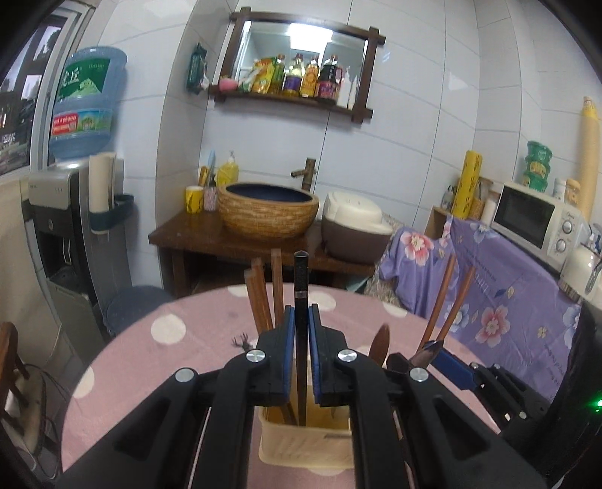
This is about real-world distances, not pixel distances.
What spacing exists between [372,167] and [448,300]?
2.410 feet

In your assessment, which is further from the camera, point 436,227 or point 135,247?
point 436,227

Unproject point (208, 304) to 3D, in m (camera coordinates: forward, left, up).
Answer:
(0.439, 0.191, -0.106)

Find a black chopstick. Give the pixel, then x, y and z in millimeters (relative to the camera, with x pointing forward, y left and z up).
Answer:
(301, 301), at (120, 0, -26)

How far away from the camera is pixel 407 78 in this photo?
2.805 ft

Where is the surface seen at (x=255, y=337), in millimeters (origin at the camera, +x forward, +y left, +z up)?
(388, 82, -153)

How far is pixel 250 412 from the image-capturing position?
60 millimetres

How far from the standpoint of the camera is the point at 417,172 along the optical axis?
3.560 feet

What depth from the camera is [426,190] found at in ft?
3.707

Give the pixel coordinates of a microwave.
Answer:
[534,222]

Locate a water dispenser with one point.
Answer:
(75,210)

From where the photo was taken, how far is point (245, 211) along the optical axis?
0.704 meters

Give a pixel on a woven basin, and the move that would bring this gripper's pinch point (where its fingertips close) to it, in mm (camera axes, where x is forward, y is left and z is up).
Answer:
(269,210), offset (569, 99, 166)

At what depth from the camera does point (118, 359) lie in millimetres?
253

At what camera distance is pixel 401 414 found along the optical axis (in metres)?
0.063

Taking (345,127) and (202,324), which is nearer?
(202,324)

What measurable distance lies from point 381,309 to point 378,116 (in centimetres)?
94.2

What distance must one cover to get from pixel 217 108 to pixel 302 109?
1.368ft

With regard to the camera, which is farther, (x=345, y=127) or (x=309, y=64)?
(x=345, y=127)

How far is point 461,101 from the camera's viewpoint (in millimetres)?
888

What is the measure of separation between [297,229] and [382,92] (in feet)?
2.778
